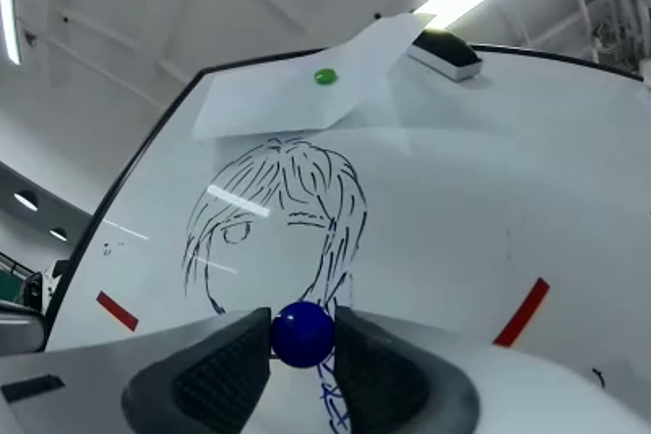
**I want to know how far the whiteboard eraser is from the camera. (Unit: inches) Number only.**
10.8

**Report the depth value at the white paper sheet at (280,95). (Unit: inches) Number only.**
12.1

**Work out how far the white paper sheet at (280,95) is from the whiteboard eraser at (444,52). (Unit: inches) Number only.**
8.8

